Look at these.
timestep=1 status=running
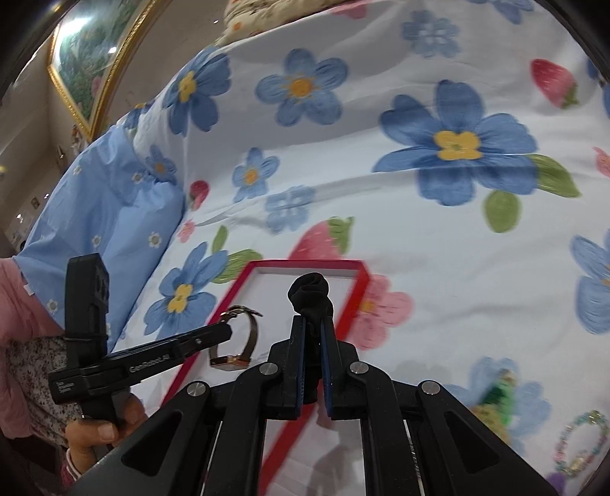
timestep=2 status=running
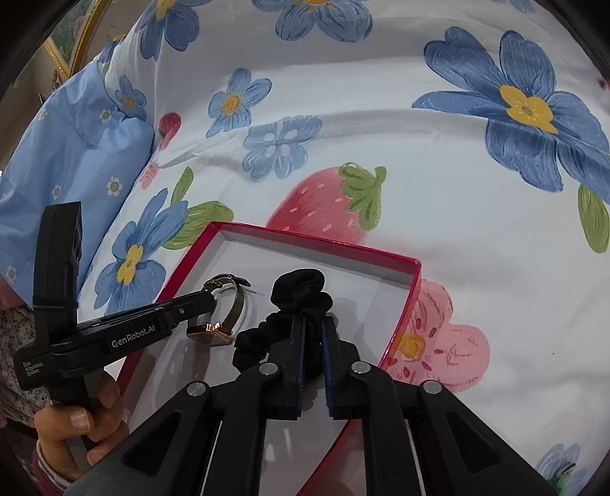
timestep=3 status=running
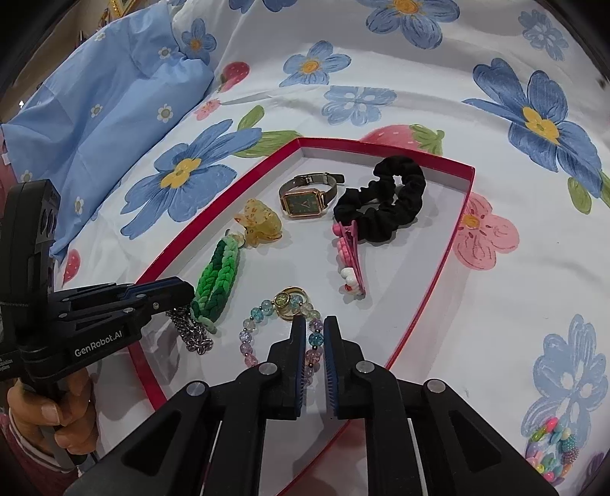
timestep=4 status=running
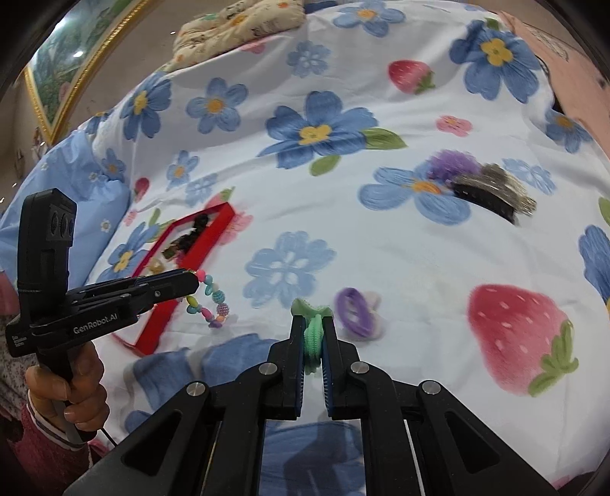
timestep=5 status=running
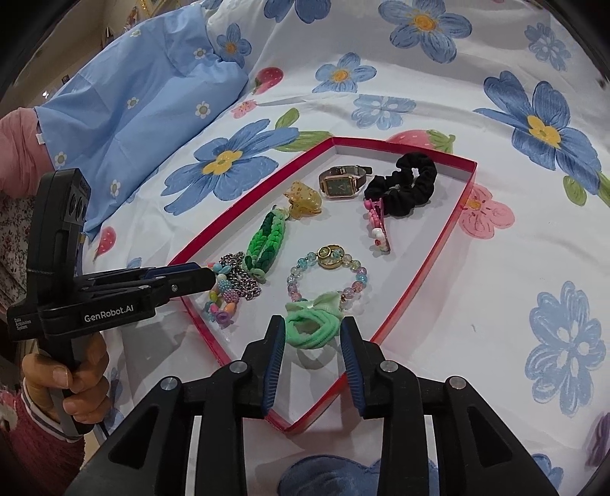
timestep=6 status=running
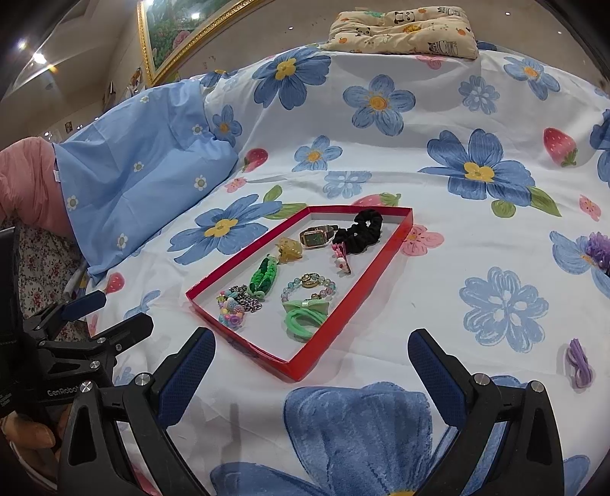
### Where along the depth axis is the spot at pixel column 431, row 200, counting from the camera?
About 0.369 m

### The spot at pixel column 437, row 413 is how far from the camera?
About 0.108 m

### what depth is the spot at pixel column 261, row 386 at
About 0.158 m

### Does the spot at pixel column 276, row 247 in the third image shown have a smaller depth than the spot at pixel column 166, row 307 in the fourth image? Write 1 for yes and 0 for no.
1

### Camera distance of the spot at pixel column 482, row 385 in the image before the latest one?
About 0.104 m

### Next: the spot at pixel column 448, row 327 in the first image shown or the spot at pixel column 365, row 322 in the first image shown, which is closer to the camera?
The spot at pixel column 448, row 327 in the first image shown

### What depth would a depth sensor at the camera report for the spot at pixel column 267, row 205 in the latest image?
About 0.534 m

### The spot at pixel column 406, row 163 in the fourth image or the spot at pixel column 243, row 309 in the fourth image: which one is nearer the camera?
The spot at pixel column 243, row 309 in the fourth image

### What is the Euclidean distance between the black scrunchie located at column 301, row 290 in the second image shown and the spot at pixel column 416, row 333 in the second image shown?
About 0.069 m

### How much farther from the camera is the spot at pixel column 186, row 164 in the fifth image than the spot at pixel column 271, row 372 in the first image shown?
0.362 m

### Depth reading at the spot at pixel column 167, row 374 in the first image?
About 0.317 m

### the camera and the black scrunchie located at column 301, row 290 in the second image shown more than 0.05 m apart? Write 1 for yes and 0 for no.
1

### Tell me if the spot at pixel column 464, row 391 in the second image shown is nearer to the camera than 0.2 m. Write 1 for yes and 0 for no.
1

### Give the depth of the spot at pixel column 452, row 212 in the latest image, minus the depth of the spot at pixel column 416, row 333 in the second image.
0.208 m

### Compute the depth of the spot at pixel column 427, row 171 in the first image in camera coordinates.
About 0.284 m

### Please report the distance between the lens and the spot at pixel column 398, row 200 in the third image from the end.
About 0.260 m

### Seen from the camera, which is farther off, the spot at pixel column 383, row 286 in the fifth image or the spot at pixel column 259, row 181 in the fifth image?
The spot at pixel column 259, row 181 in the fifth image

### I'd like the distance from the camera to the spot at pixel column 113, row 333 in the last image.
About 0.108 m

